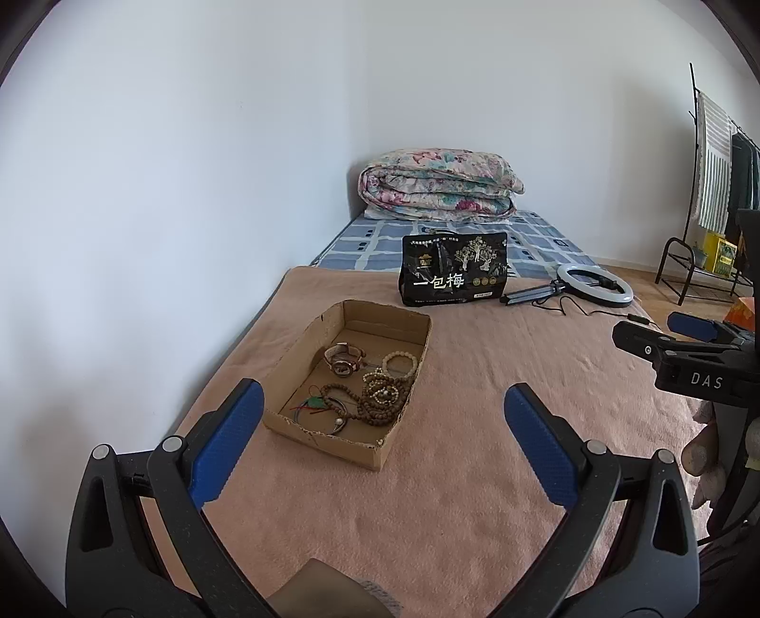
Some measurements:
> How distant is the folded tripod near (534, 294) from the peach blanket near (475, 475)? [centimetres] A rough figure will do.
approx. 46 centimetres
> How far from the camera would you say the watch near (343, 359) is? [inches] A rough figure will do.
approx. 18 inches
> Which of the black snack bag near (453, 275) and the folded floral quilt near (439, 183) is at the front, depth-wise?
the black snack bag
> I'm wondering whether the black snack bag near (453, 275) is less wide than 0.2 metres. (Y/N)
Y
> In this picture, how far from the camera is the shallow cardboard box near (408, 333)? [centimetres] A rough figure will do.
approx. 49 centimetres
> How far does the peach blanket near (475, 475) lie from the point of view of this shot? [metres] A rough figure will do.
approx. 0.28 metres
